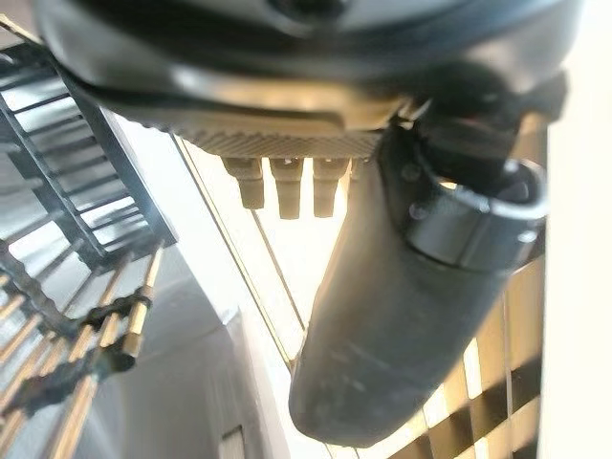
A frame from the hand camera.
Query: Which of the spot at column 245, row 53 or the spot at column 420, row 392 is the shorter distance from the camera? Reply in plain English.
Result: In this photo, of the spot at column 245, row 53 and the spot at column 420, row 392, the one closer to the camera is the spot at column 245, row 53.
Query: For this photo, is the spot at column 451, row 95 or the spot at column 348, row 408 closer to the camera? Reply in plain English.
Result: Between the spot at column 451, row 95 and the spot at column 348, row 408, the one more in the foreground is the spot at column 451, row 95.
Query: What depth would a depth sensor at the camera report for the spot at column 364, row 245? Round it. Reply in plain English.
Result: The z-distance from the camera to the spot at column 364, row 245 is 6 centimeters.
